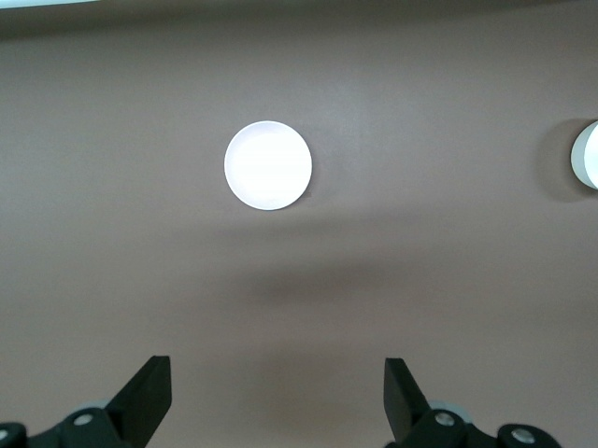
Q1. Determine whether the pink bowl seen at (x=268, y=165) or point (x=58, y=406) is closer to the camera.
A1. pink bowl seen at (x=268, y=165)

Q2. How far off is point (x=186, y=218) from point (x=263, y=199) in cm? No need to be exact. Digits only.
A2. 13

Q3. Please estimate how far point (x=454, y=80) lies from the pink bowl seen at (x=268, y=165). Give it in cm. No need to be exact. Digits only.
A3. 28

Q4. please estimate depth for point (x=377, y=96)
Give it in cm. No need to be exact. Digits only.
A4. 51

Q5. distance camera point (x=263, y=199)
Give it in cm. No need to be exact. Digits only.
A5. 50

Q6. Find the depth of point (x=454, y=80). Give it in cm. No need to be exact. Digits only.
A6. 50

Q7. What depth does the camera see point (x=66, y=34) at in cm? No need to be exact. Digits only.
A7. 50

Q8. If I'm looking through this camera, how far away is point (x=35, y=322) in cm? No need to be exact. Digits only.
A8. 57

